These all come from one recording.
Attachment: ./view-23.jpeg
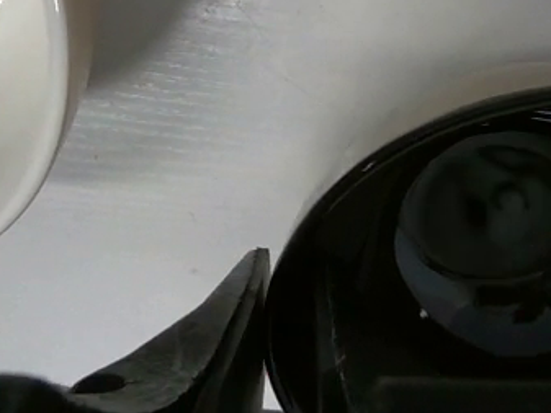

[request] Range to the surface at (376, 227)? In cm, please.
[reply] Looks like 16.0 cm.
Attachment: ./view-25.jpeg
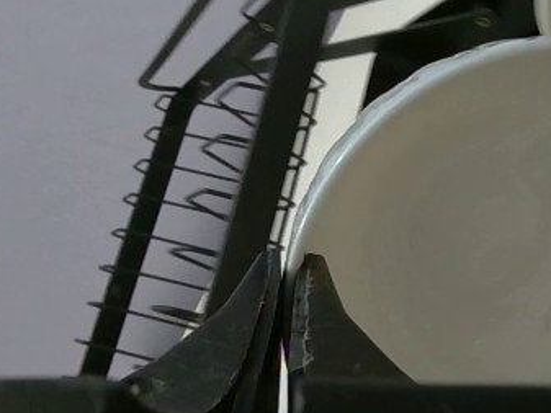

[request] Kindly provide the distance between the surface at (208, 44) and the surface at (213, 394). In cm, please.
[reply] Straight line: 55.6 cm.
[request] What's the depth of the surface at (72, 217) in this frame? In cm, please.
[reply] Somewhere near 64.2 cm.
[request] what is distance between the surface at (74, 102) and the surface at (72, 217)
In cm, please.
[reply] 11.7 cm
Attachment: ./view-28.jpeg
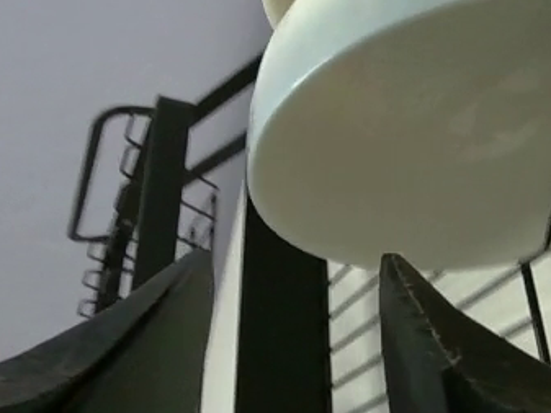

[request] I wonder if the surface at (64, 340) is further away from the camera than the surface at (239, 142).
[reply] No
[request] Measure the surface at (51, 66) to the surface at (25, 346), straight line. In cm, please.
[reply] I'd say 27.6 cm.
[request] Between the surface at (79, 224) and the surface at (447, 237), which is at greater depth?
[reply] The surface at (79, 224), it's more distant.
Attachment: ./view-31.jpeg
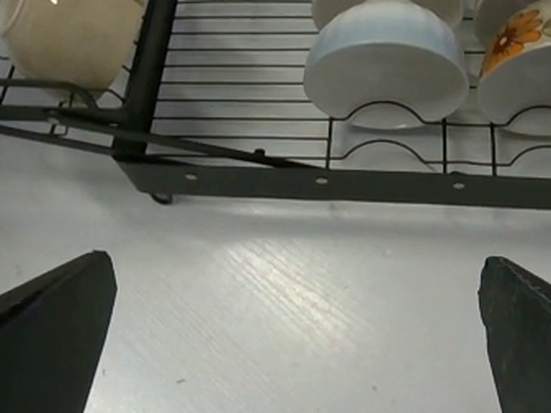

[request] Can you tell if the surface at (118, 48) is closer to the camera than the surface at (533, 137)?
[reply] Yes
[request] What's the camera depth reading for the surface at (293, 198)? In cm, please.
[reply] Its depth is about 48.7 cm.
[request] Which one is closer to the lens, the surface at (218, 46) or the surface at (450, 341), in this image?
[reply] The surface at (450, 341) is closer.
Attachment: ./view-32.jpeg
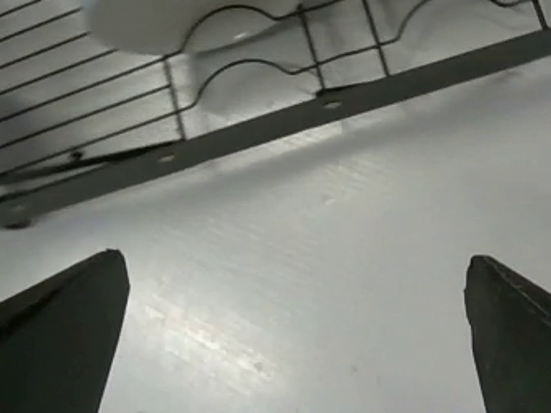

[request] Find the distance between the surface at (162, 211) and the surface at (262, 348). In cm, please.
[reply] approx 10.7 cm
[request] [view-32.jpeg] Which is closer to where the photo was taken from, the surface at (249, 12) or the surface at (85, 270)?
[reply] The nearer one is the surface at (85, 270).
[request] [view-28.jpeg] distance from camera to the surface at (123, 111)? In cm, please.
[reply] The depth is 33.9 cm.
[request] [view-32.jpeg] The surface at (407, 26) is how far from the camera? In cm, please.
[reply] Roughly 36.3 cm from the viewpoint.
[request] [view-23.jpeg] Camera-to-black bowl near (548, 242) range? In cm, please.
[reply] Approximately 16.5 cm.
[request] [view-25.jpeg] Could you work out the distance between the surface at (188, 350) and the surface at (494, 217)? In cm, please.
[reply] It comes to 8.8 cm.
